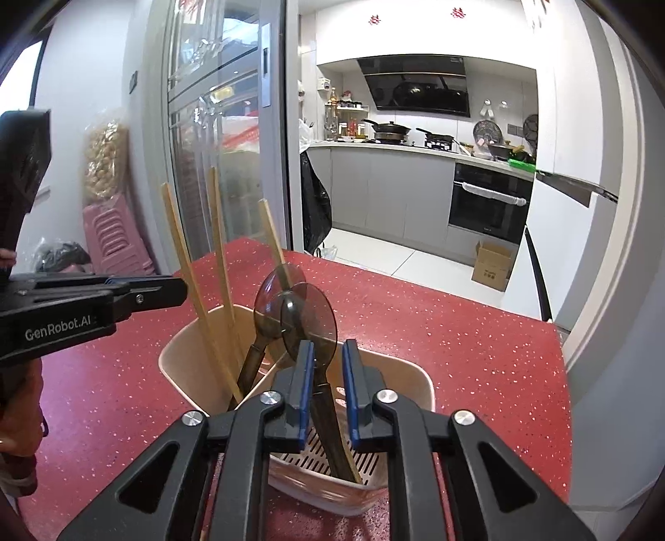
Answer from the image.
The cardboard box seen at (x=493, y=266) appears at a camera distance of 136 centimeters.
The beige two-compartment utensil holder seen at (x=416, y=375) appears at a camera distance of 13 centimeters.
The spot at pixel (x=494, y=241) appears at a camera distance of 146 centimeters.
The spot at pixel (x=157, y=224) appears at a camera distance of 98 centimeters.
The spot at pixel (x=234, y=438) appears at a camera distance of 6 centimeters.
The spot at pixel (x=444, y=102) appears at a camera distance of 157 centimeters.
